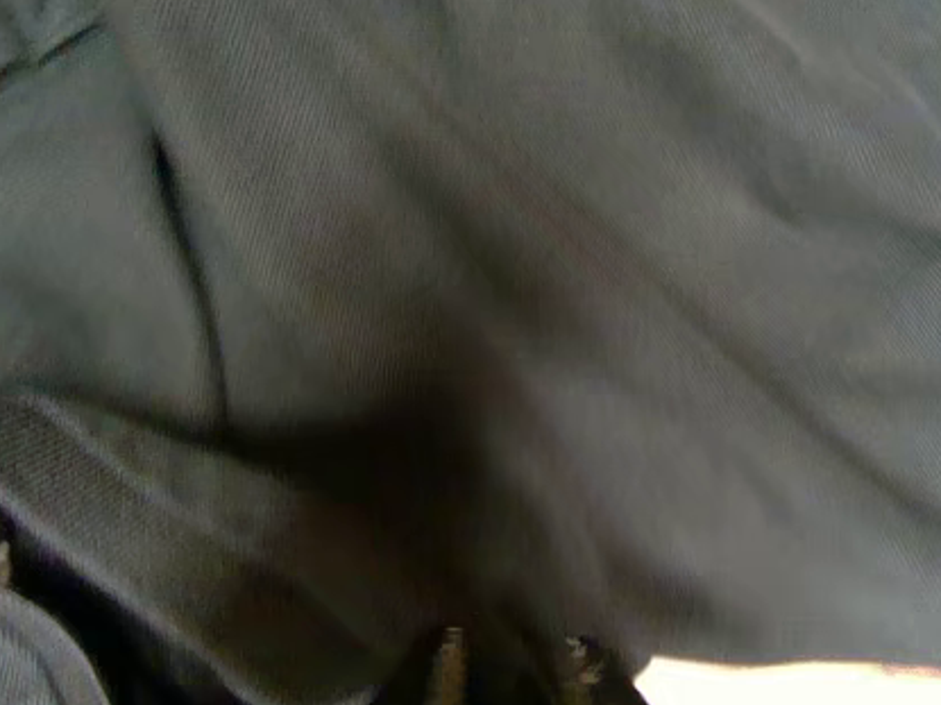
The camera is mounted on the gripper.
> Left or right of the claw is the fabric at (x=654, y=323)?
From the hand's current position, the fabric at (x=654, y=323) is to the right.
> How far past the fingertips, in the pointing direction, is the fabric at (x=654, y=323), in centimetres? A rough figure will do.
For the fingertips to be even with the fabric at (x=654, y=323), the arm must advance 7 cm.
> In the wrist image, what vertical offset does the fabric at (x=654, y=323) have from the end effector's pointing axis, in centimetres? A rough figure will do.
In the end effector's frame, the fabric at (x=654, y=323)'s up/down displacement from the approach line is 2 cm up.
